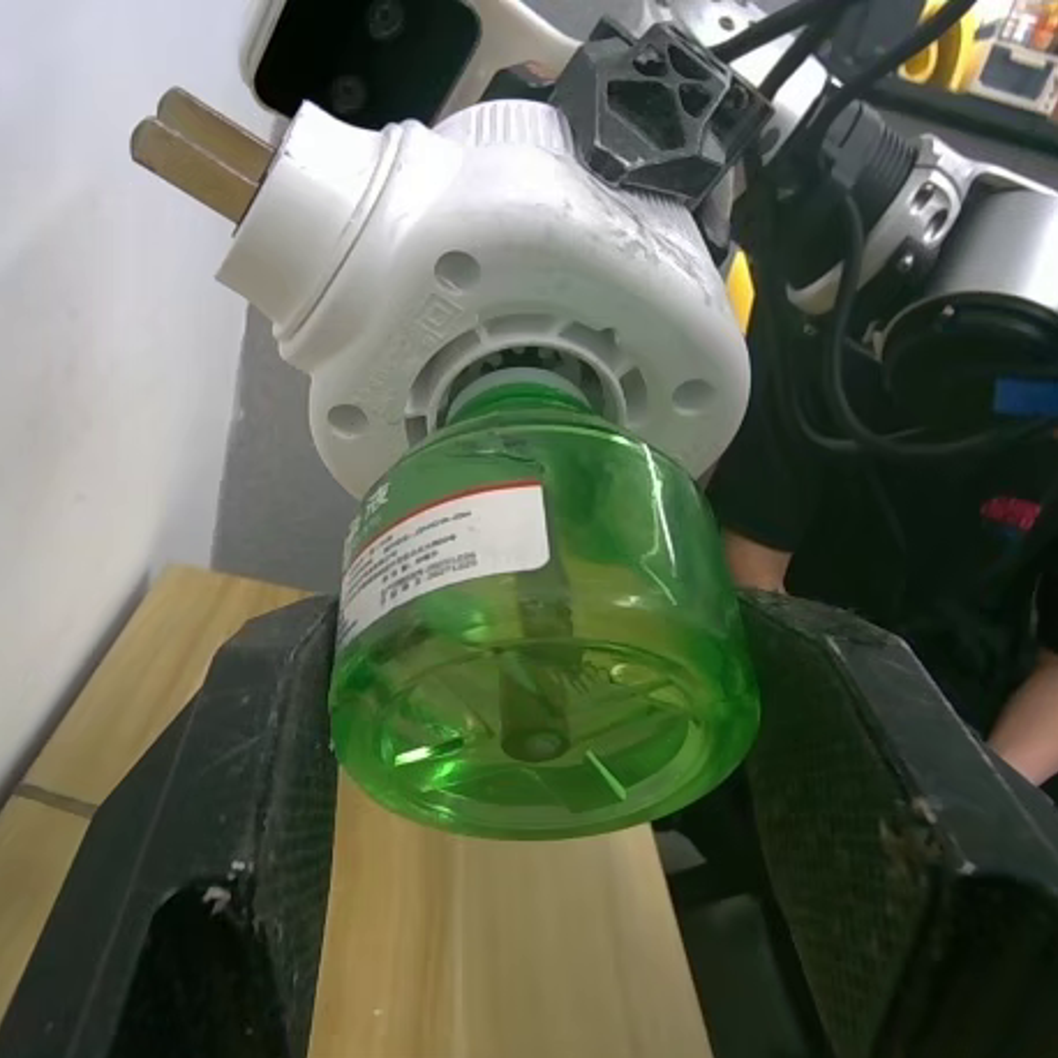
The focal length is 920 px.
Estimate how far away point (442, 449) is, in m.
0.093
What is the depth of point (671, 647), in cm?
8.0
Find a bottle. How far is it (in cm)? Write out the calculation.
Position in the image: (541, 673)
Endpoints: (340, 612), (735, 612)
Size in the image = 735 − 340 = 395 px
Physical size ≈ 3.7 cm
Depth = focal length × physical size / size in the image = 920 × 3.7 / 395 = 8.6 cm
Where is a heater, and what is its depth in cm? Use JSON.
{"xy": [509, 278], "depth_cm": 10.9}
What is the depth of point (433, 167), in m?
0.110
